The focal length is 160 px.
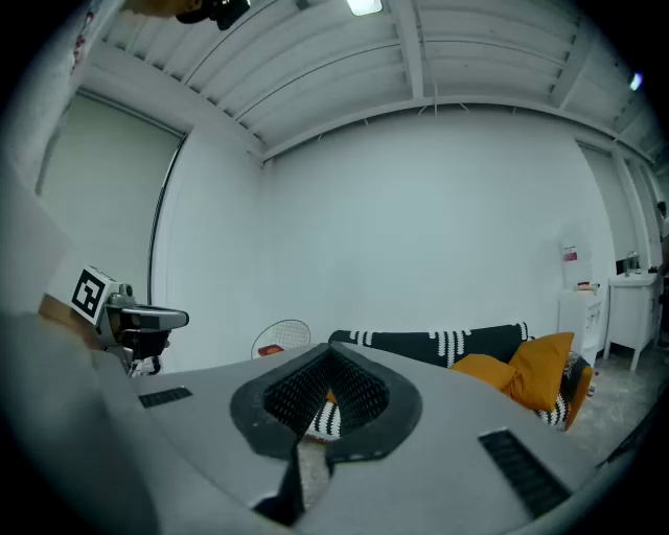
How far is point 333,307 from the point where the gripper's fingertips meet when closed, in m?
1.234

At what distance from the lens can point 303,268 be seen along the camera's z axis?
1467 millimetres

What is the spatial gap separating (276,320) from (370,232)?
4.175ft

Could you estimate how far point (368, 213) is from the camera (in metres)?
1.267

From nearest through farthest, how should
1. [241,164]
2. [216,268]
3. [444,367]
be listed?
1. [444,367]
2. [216,268]
3. [241,164]

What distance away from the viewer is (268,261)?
165.1 cm

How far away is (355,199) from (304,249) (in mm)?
663

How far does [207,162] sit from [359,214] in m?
1.549

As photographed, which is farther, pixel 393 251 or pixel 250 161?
pixel 250 161

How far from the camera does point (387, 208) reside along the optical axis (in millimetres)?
1205

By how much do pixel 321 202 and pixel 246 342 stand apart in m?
1.539

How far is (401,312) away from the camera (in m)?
1.085

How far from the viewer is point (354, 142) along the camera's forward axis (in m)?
1.385

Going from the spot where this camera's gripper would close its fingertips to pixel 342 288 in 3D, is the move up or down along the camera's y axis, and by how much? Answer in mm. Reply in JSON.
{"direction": "down", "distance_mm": 162}

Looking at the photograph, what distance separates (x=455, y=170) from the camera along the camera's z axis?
3.227 ft

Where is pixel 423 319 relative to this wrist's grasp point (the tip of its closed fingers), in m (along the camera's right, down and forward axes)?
(0.660, 0.356, 0.909)

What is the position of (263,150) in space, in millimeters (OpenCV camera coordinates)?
(-878, -1410, 1633)

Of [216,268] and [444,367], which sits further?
[216,268]

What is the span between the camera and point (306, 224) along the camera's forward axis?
1508 millimetres

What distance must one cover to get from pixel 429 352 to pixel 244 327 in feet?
5.131

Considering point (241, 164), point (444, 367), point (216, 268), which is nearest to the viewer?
point (444, 367)

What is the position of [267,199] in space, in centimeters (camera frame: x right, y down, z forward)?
(-76.7, -73.6, 165.5)

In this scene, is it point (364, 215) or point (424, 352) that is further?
point (364, 215)

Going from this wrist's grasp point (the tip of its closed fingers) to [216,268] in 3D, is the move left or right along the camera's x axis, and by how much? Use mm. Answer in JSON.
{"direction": "left", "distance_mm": 1012}

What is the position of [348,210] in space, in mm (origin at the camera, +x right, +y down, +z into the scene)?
(130, -464, 1343)

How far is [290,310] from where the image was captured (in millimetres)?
1480

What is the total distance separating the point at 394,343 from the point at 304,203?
1500 millimetres
